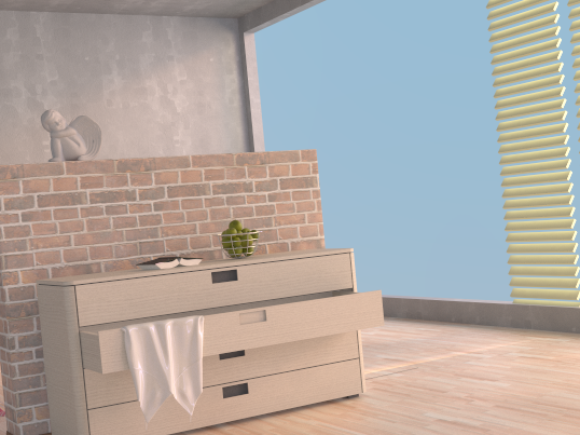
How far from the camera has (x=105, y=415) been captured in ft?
11.1

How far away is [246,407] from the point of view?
3638 mm

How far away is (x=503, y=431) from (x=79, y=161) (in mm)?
1939

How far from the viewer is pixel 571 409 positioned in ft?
10.8

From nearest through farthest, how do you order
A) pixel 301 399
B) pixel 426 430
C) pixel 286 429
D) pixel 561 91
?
pixel 426 430 < pixel 286 429 < pixel 301 399 < pixel 561 91

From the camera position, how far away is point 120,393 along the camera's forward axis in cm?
341

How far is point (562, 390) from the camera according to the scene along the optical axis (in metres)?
3.62

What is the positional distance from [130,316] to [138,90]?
464cm

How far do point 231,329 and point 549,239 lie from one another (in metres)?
2.43

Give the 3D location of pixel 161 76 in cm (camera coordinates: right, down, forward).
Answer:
(-104, -115, 792)

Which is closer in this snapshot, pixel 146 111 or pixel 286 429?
pixel 286 429

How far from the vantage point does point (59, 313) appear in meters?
3.43

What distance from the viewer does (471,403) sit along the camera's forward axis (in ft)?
11.7

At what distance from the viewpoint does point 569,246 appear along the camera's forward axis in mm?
5059

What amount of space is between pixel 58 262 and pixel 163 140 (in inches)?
165

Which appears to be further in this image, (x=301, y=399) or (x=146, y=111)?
(x=146, y=111)

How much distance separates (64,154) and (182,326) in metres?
1.01

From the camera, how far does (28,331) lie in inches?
147

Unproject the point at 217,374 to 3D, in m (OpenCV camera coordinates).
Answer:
(-0.27, 0.58, 3.59)

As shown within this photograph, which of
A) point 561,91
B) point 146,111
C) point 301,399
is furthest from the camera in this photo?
point 146,111

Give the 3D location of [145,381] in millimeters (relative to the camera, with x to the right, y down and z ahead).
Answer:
(-483, 549, 3230)

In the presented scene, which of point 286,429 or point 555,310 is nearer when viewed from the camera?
point 286,429

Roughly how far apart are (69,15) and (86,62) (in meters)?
0.37
